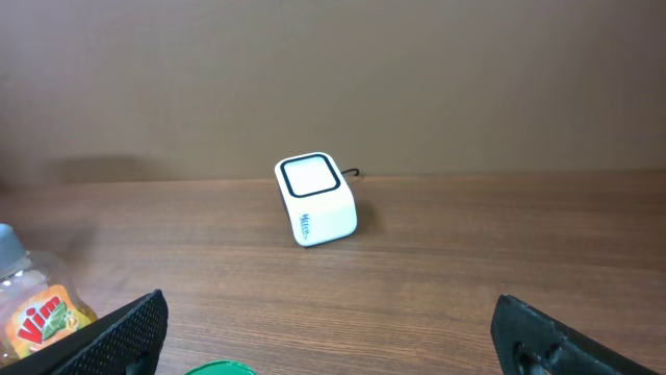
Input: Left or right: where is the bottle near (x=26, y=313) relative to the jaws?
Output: left
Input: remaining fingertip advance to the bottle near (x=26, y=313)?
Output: 11.0 cm
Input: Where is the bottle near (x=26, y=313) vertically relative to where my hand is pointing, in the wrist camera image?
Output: down by 11.4 cm
